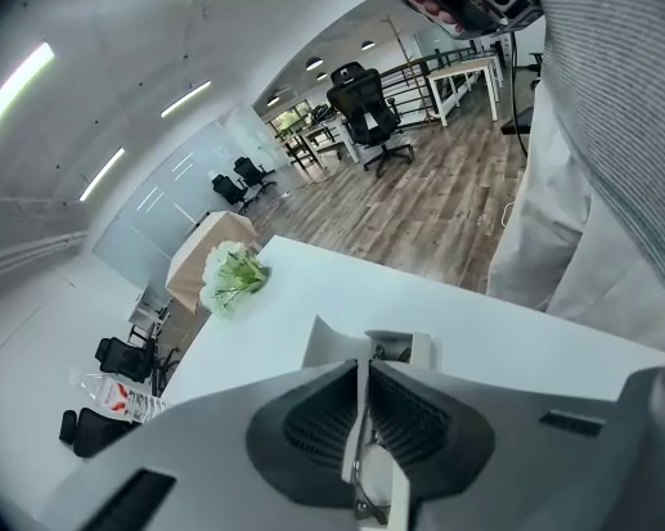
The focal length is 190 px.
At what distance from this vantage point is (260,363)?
260 millimetres

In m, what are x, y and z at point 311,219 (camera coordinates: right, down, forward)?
(-0.237, -0.518, 2.163)

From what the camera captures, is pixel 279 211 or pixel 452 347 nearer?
pixel 452 347

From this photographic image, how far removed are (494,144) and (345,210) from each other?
1.598 meters

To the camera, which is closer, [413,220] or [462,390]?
[462,390]

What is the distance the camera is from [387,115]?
1486 mm

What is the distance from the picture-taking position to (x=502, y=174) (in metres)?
1.025

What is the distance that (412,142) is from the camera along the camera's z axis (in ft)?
6.717

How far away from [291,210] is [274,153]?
128.44 inches

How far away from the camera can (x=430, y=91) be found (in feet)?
6.050

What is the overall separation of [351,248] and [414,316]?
1.301 metres

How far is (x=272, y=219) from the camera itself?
2965 mm

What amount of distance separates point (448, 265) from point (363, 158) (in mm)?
2123

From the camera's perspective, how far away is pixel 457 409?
0.050 m

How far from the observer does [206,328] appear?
417 millimetres

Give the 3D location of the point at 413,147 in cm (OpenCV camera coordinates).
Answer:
(90.9, -140.2, 193.1)

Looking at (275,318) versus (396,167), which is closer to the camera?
(275,318)

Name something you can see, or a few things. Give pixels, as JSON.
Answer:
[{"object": "glasses", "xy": [369, 475]}]
